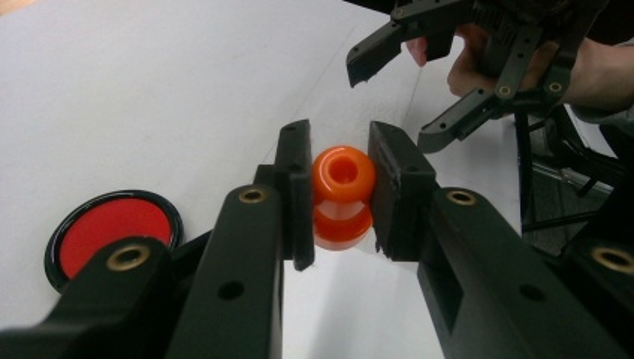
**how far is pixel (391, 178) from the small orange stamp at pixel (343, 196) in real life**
1.6 centimeters

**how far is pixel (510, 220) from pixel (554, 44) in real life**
13.2 centimeters

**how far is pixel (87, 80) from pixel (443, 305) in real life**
31.6 centimeters

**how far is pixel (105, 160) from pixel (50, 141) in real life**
4.3 centimeters

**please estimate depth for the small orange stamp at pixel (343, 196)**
9.6 centimeters

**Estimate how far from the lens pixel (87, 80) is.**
26.9 centimeters

